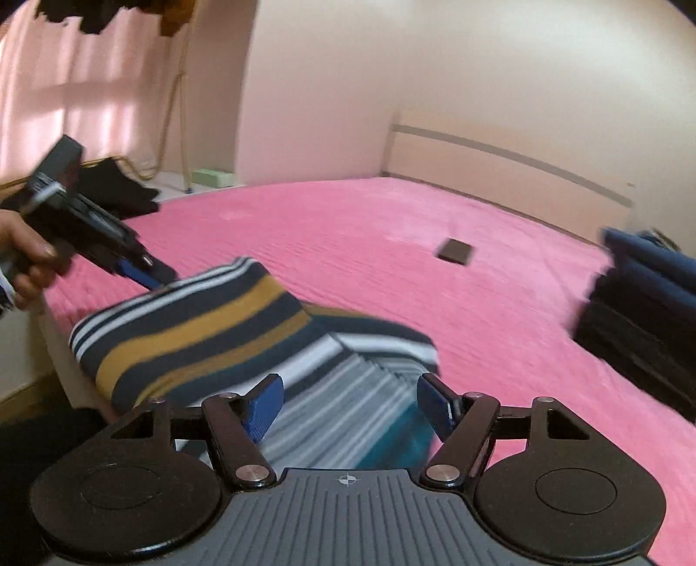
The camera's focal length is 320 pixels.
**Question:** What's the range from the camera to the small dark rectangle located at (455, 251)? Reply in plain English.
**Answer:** The small dark rectangle located at (455, 251) sits 0.739 meters from the camera.

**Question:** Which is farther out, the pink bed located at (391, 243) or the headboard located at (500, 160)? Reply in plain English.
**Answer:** Of the pink bed located at (391, 243) and the headboard located at (500, 160), the one farther from the camera is the headboard.

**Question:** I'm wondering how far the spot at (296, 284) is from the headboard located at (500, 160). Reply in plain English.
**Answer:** The direct distance between the headboard located at (500, 160) and the spot at (296, 284) works out to 1.413 meters.

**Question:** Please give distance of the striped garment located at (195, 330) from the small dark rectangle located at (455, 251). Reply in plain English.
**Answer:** Measured point to point, the striped garment located at (195, 330) and the small dark rectangle located at (455, 251) are 0.621 meters apart.

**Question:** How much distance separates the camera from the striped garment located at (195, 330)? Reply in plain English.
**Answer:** The camera is separated from the striped garment located at (195, 330) by 0.317 meters.

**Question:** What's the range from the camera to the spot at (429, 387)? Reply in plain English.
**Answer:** The spot at (429, 387) has a depth from the camera of 0.116 meters.

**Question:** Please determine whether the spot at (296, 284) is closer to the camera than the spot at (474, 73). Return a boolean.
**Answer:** true

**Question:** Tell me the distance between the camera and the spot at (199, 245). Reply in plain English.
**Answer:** The depth of the spot at (199, 245) is 0.593 meters.

